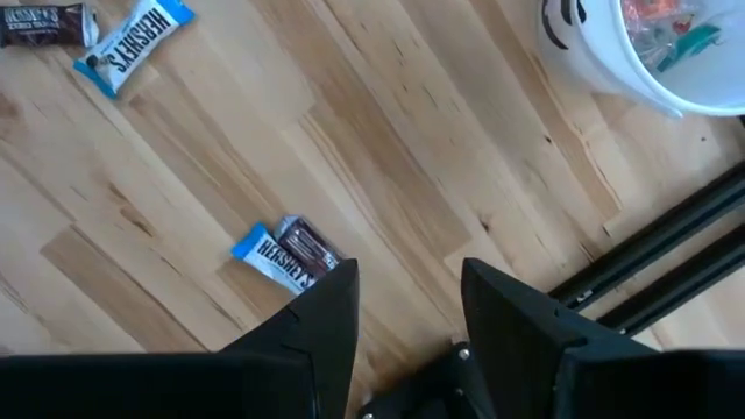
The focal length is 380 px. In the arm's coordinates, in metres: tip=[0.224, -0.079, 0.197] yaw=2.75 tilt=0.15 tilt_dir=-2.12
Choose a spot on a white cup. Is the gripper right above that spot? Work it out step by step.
White cup: at (664, 47)
Where the gripper would land: (387, 178)
Error right in the image ≈ 0.176 m
Error up in the image ≈ 0.094 m
Image right, in the arm's axes = (cos(yaw), sin(yaw)) = (cos(2.75), sin(2.75)) = (-0.924, 0.382)
Image up, in the arm's axes = (-sin(yaw), cos(yaw)) = (-0.382, -0.924)
Move = error right × image right + error up × image up = 0.176 × (-0.924, 0.382) + 0.094 × (-0.382, -0.924) = (-0.199, -0.020) m
New position = tip + move = (0.224, -0.079) + (-0.199, -0.020) = (0.025, -0.099) m
Distance to move = √((-0.199)² + (-0.020)²) = 0.200 m
Lined up (within 0.02 m)? 0.200 ≥ 0.02, so no
